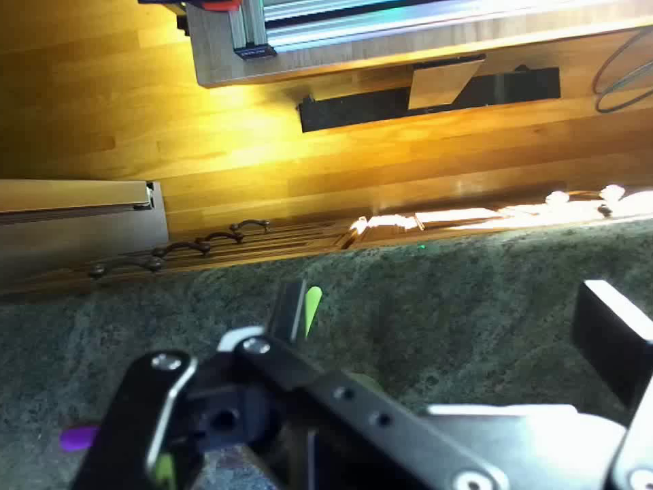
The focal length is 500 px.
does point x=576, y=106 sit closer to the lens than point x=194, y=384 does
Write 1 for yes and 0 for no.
0
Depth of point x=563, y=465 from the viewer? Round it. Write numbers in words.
Eight centimetres.
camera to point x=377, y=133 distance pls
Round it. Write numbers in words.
One hundred thirty-four centimetres.
